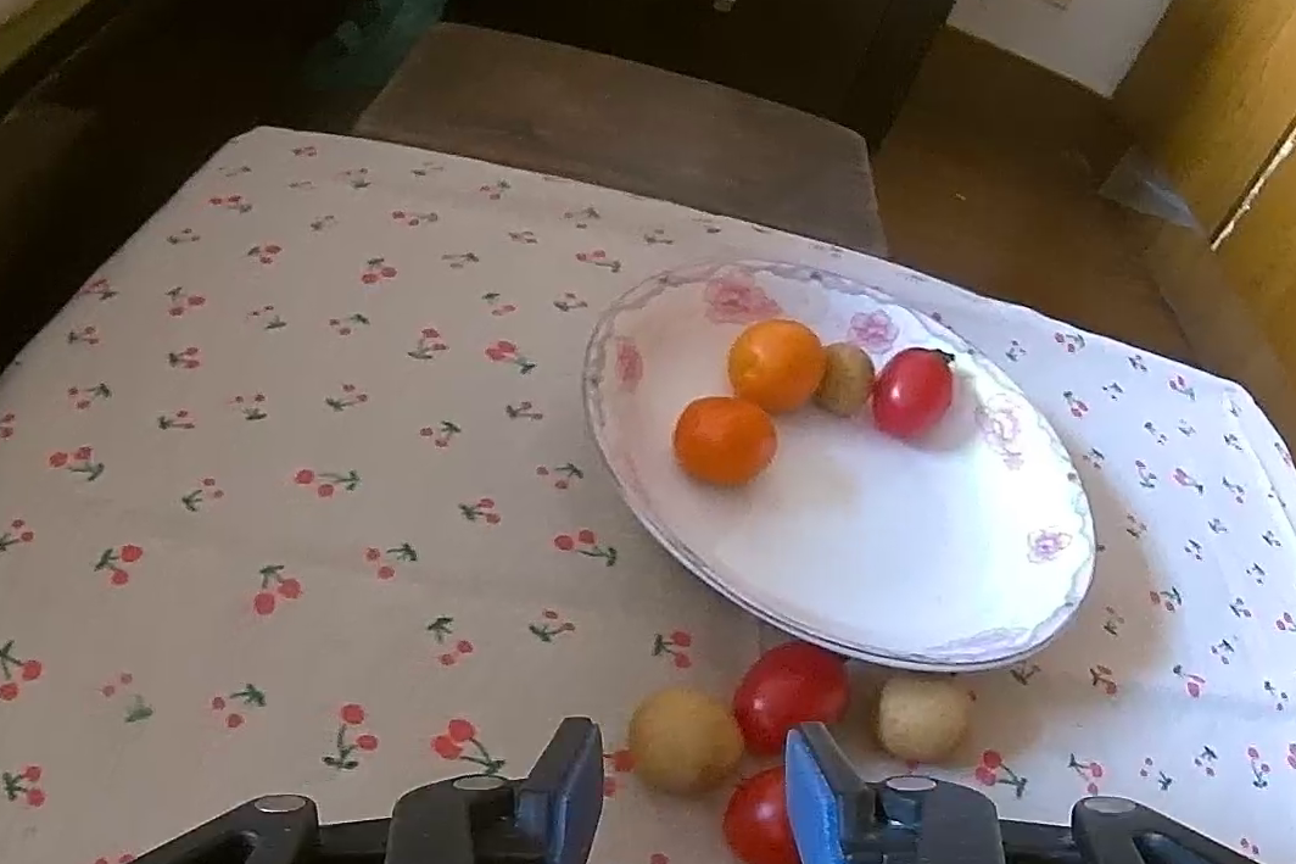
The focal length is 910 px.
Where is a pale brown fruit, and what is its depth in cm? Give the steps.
Location: (686, 745)
Opposite edges: (629, 741), (742, 741)
Span in pixels = 742 - 629 = 113 px
True span ≈ 2.9 cm
Distance from the camera = focal length * true span / span in pixels = 910 * 2.9 / 113 = 23.4 cm
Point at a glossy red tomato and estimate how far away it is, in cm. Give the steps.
Location: (916, 382)
Opposite edges: (912, 349), (912, 438)
Span in pixels = 438 - 349 = 89 px
True span ≈ 3.4 cm
Distance from the camera = focal length * true span / span in pixels = 910 * 3.4 / 89 = 34.8 cm
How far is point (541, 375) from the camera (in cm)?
32.2
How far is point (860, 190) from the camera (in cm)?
49.2
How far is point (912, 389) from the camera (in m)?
0.337
